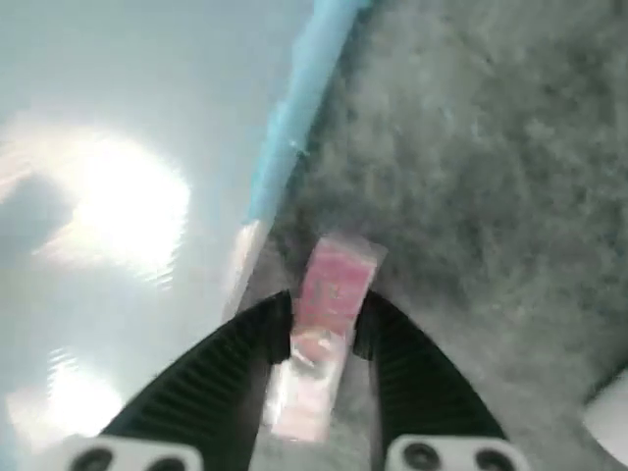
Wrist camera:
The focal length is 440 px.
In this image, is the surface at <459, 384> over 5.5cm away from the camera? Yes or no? Yes.
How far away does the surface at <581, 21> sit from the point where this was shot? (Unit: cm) Roughly 10.3cm.
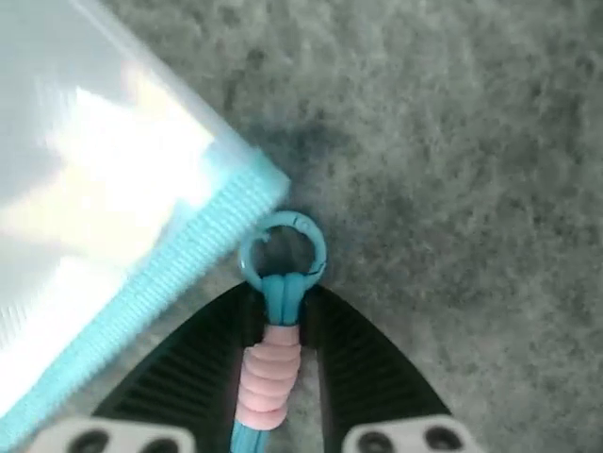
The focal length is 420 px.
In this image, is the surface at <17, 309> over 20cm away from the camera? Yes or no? No.
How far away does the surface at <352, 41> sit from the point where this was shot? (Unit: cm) Roughly 10.5cm.
